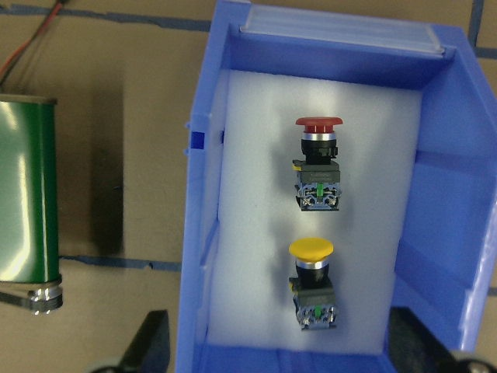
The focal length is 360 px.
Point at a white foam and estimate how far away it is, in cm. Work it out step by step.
Position in the image: (261, 217)
Opposite edges: (300, 349), (326, 81)
Size in the image = √((326 - 300)² + (349 - 81)²) = 269 px
Actual size ≈ 25.7 cm
Depth = focal length × actual size / size in the image = 360 × 25.7 / 269 = 34.4 cm
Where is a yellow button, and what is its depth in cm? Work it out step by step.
Position in the image: (313, 249)
Opposite edges: (289, 250), (332, 250)
Size in the image = 332 - 289 = 43 px
Actual size ≈ 3.8 cm
Depth = focal length × actual size / size in the image = 360 × 3.8 / 43 = 31.8 cm
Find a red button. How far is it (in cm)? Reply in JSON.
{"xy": [316, 124], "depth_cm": 28.9}
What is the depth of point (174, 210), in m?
0.366
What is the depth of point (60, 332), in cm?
39.0
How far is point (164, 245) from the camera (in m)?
0.372
